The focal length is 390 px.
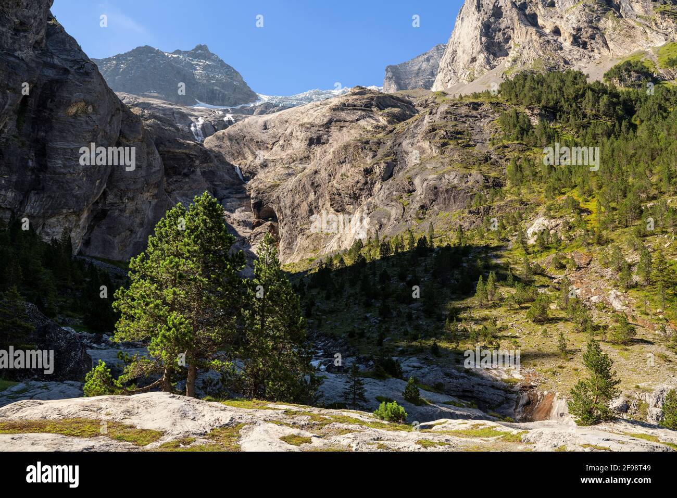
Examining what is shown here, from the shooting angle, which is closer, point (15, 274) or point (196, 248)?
point (196, 248)

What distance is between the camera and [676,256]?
49.5m

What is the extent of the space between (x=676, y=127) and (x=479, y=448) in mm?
98082

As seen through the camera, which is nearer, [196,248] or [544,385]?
[196,248]

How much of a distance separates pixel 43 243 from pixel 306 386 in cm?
6806

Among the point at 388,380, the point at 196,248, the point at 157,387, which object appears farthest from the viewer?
the point at 388,380

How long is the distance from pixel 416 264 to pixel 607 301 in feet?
111

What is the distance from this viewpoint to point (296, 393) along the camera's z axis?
24.4m

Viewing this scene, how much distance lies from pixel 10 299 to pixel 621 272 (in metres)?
62.0

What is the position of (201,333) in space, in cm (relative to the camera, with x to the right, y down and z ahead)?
(-736, 454, 2080)

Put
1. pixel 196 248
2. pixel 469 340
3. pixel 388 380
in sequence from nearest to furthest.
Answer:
pixel 196 248
pixel 388 380
pixel 469 340

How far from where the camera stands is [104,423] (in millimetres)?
12547

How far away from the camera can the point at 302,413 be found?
16.9 m

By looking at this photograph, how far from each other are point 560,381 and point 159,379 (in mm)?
34957

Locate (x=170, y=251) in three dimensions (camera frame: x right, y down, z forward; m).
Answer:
(-9.49, 0.13, 21.84)

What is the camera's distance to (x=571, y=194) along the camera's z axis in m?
75.6

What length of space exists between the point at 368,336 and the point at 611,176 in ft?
181

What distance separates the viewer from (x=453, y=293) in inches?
2500

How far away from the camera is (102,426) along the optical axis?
12.2 meters

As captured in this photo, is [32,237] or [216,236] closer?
[216,236]

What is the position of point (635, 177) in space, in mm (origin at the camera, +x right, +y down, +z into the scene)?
(51437, -12307, 67125)

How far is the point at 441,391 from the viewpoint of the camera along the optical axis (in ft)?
127

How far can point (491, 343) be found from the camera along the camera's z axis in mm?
47281
